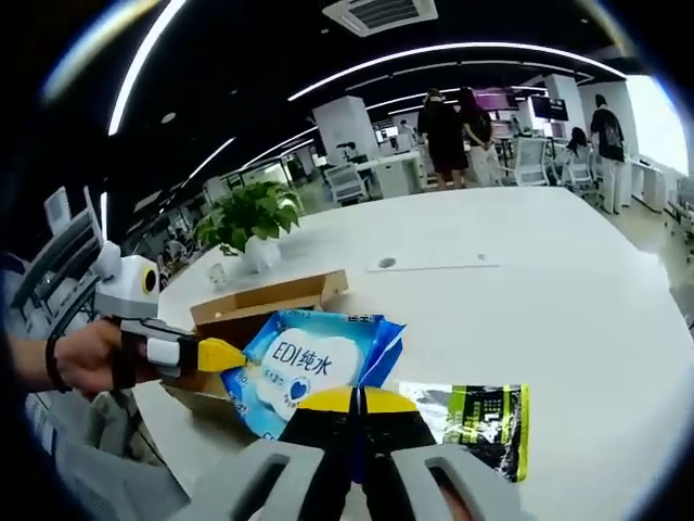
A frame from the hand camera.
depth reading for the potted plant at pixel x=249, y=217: 62.9 centimetres.
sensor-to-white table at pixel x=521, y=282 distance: 33.0 centimetres.
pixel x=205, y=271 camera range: 106.3 centimetres.
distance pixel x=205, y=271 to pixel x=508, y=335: 131.9 centimetres.
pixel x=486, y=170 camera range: 213.3 centimetres.
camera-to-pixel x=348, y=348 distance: 14.8 centimetres.
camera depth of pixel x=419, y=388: 25.0 centimetres.
